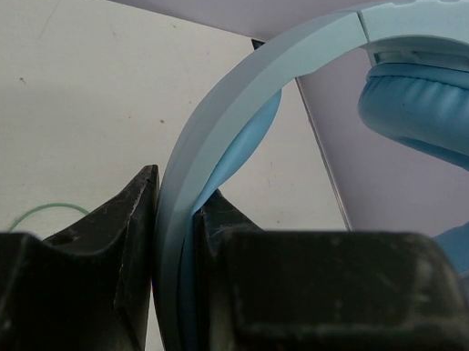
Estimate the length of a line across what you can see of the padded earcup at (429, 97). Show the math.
Physical size ≈ 2.9 cm
Edge pixels: (421, 150), (434, 67)
Size in pixels = √((434 - 421)² + (150 - 67)²) = 84 px
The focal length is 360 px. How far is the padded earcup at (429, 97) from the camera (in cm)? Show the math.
Distance from the camera = focal length × physical size / size in pixels = 360 × 2.9 / 84 = 12.4 cm
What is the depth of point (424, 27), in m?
0.099
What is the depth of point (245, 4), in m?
0.686
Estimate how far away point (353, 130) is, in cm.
77.9
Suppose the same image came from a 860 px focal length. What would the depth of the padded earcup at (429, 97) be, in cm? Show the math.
Distance from the camera = focal length × physical size / size in pixels = 860 × 2.9 / 84 = 29.7 cm
